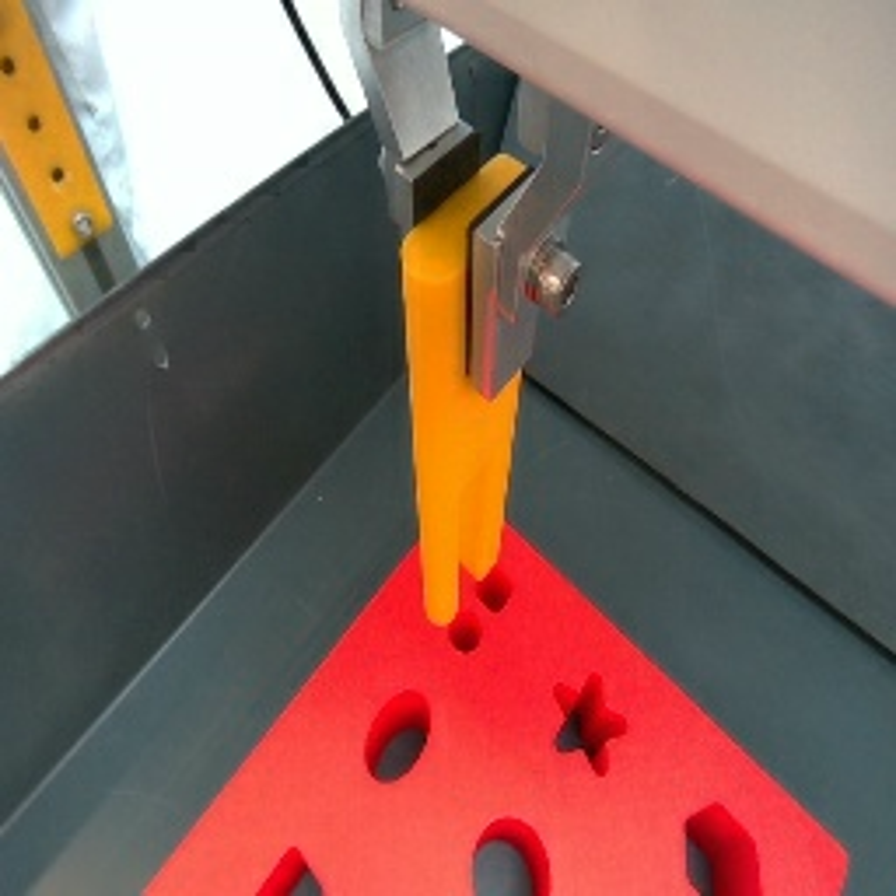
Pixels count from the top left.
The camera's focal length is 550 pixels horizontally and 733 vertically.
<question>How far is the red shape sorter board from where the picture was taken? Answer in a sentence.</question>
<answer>The photo places the red shape sorter board at a depth of 27.0 cm.</answer>
